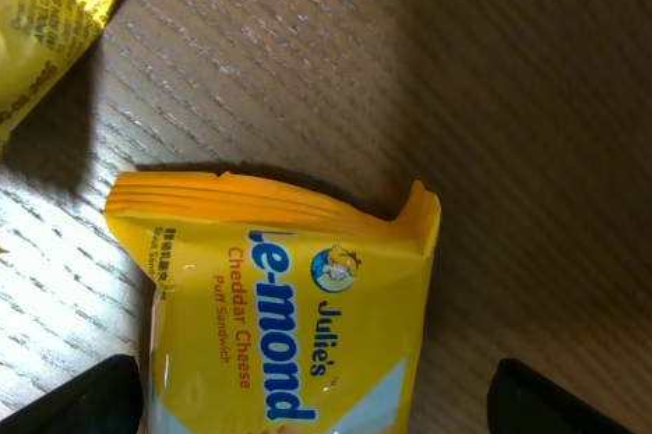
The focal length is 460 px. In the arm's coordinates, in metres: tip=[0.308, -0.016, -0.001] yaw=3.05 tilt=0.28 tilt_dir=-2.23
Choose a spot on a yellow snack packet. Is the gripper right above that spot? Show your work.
Yellow snack packet: pixel (291, 277)
Going straight down, the gripper lands at: (308, 381)
Offset right in the image ≈ -0.005 m
Offset up in the image ≈ 0.028 m
Image right, in the arm's axes = (cos(yaw), sin(yaw)) = (cos(3.05), sin(3.05)) = (-0.996, 0.091)
Image up, in the arm's axes = (-sin(yaw), cos(yaw)) = (-0.091, -0.996)
Move = offset right * image right + offset up * image up = -0.005 * (-0.996, 0.091) + 0.028 * (-0.091, -0.996) = (0.002, -0.028) m
Goal = tip + move = (0.308, -0.016) + (0.002, -0.028) = (0.310, -0.044) m
Distance to move = sqrt(0.002^2 + (-0.028)^2) = 0.028 m
Lined up (within 0.02 m)? 0.028 >= 0.02, so no
